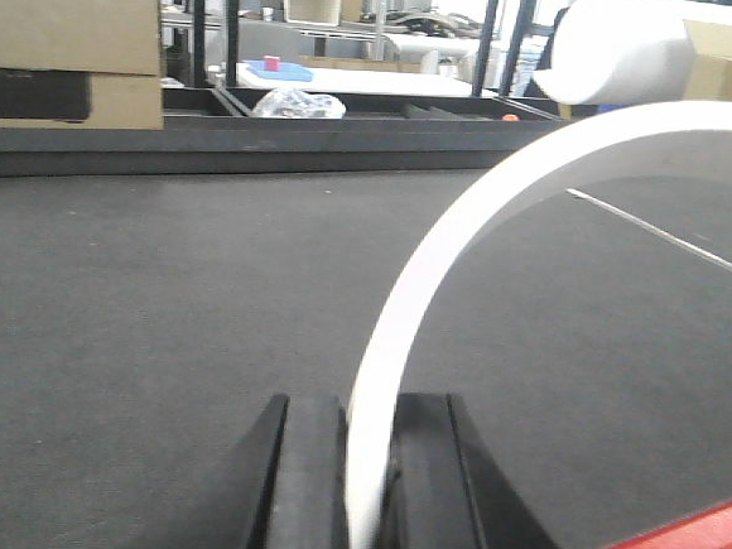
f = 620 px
What depth does the camera see the white PVC pipe at (x=471, y=235) at?
[a] 4.3 inches
[b] 6.2 inches
[c] 8.7 inches
[b]
Nearer to camera: the spot at pixel (x=683, y=396), or the spot at pixel (x=47, y=75)?
[a] the spot at pixel (x=683, y=396)
[b] the spot at pixel (x=47, y=75)
[a]
What is the distance between the camera and the spot at pixel (x=661, y=268)?
[a] 16.3 inches
[b] 35.6 inches
[b]
Tell me the distance from the viewpoint to the spot at pixel (x=49, y=236).
[a] 14.1 inches
[b] 139.5 inches
[c] 30.3 inches
[d] 65.0 inches
[c]
If I'm looking through this camera, how far away is the spot at pixel (x=205, y=313)?
[a] 5.9 inches
[b] 12.3 inches
[c] 53.2 inches
[d] 25.6 inches
[d]
